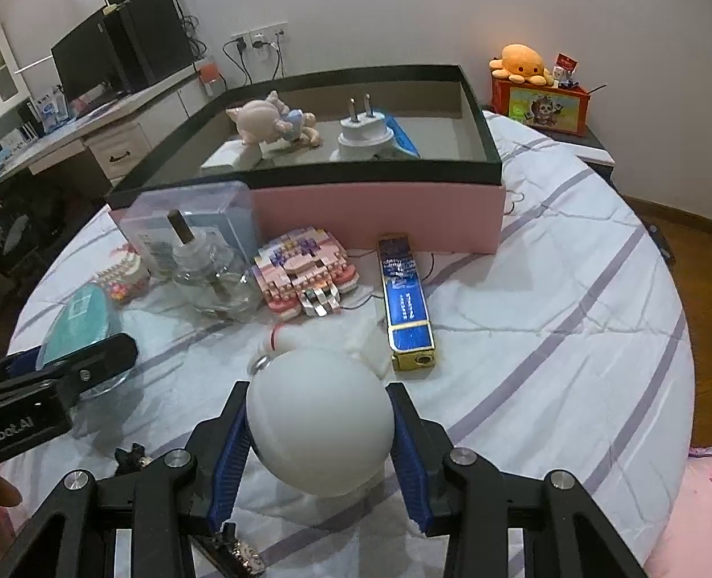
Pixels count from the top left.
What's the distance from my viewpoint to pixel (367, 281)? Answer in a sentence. Judging by eye, pixel (367, 281) is 19.5 cm from the camera.
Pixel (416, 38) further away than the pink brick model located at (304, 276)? Yes
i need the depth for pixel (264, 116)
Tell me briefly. The camera is separated from pixel (264, 116) by 27.0 cm.
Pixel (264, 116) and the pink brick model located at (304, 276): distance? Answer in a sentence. Measured in 3D, the distance from pixel (264, 116) to the pink brick model located at (304, 276) is 17.8 cm.
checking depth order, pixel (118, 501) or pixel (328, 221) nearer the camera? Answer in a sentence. Of pixel (118, 501) and pixel (328, 221), the one in front from the camera's view is pixel (118, 501).
